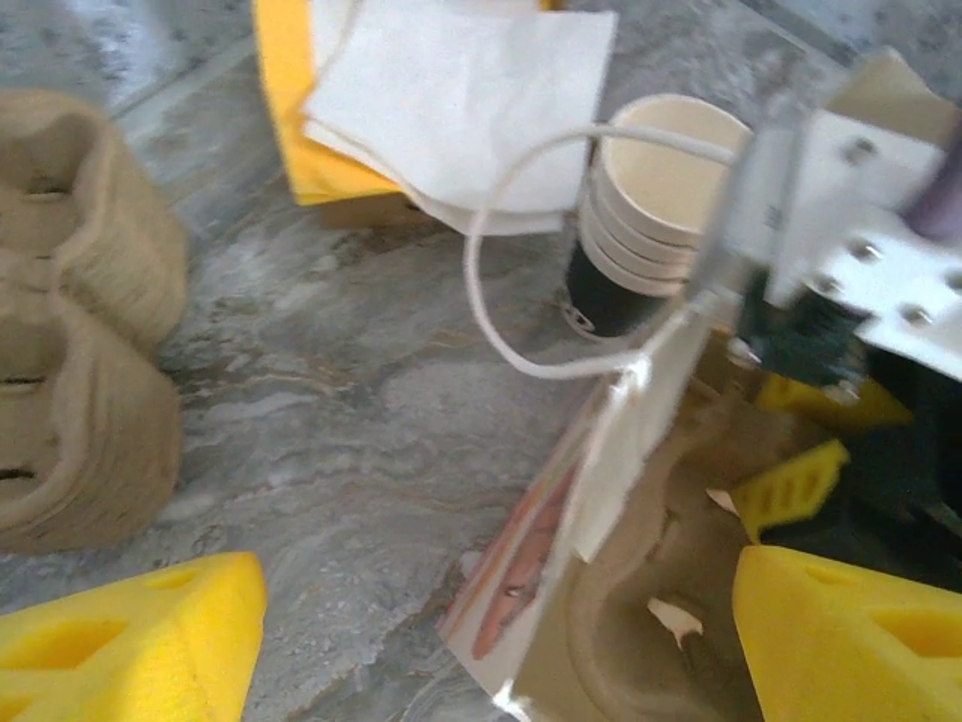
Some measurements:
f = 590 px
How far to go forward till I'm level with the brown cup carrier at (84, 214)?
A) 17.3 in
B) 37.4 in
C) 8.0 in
C
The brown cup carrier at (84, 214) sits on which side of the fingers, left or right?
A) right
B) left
B
